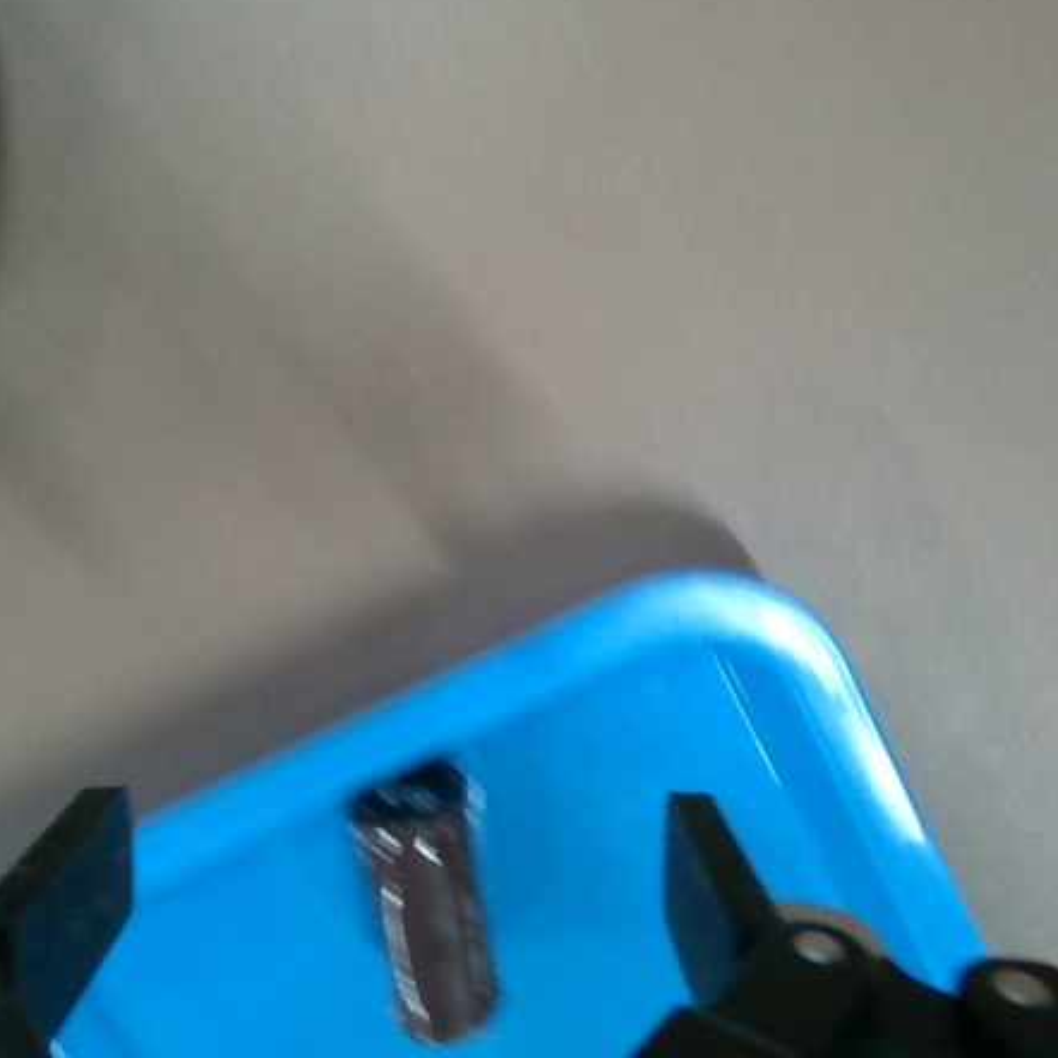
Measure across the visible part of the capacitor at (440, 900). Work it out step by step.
Actual size ≈ 2.5 cm
Edges: (380, 916), (480, 891)
Size in pixels = √((480 − 380)² + (916 − 891)²) = 103 px
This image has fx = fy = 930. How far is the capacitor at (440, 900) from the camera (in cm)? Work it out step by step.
Distance = focal length × actual size ÷ size in pixels = 930 × 2.5 ÷ 103 = 22.6 cm
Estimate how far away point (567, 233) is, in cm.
21.0
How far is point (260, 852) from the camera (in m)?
0.245
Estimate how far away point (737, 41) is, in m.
0.200
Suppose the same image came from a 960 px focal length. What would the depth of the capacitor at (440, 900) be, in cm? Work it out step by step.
Distance = focal length × actual size ÷ size in pixels = 960 × 2.5 ÷ 103 = 23.3 cm
